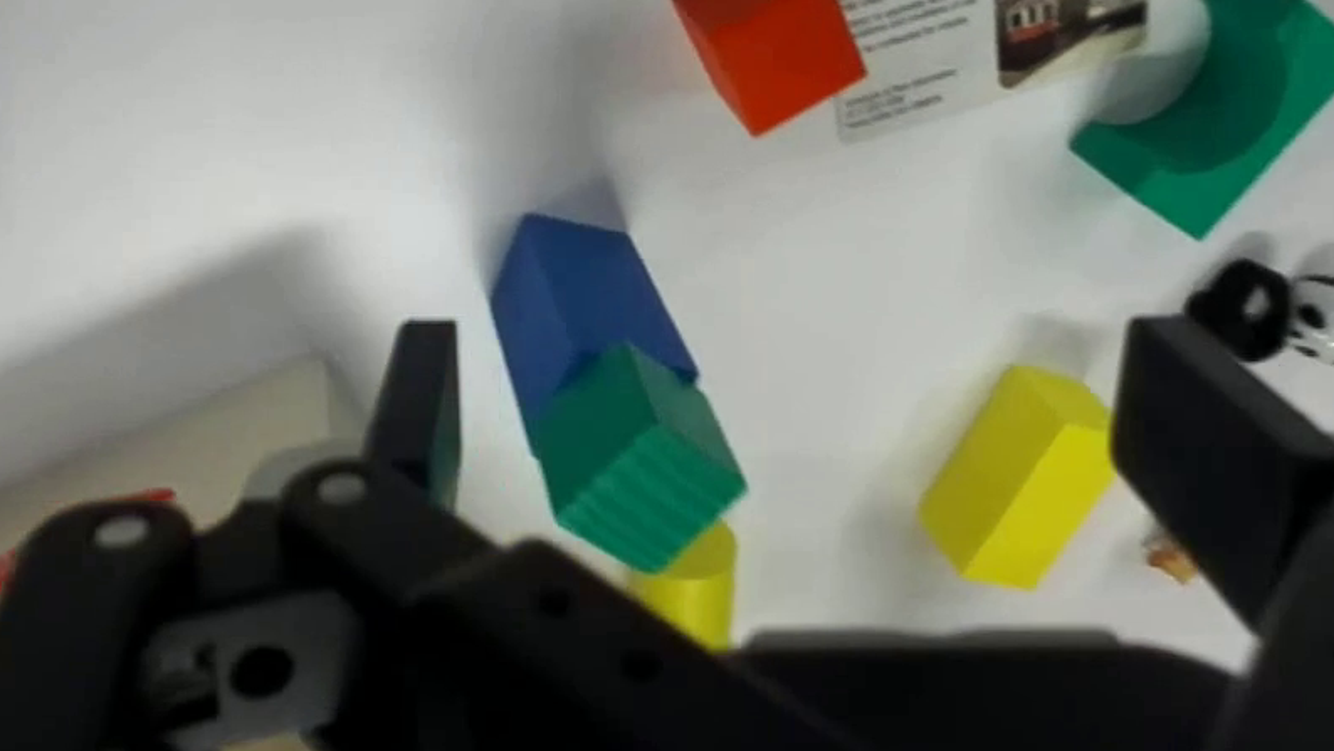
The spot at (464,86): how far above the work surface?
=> 0.0 cm.
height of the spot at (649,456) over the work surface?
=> 8.7 cm.
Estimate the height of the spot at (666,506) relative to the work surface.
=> 8.9 cm.
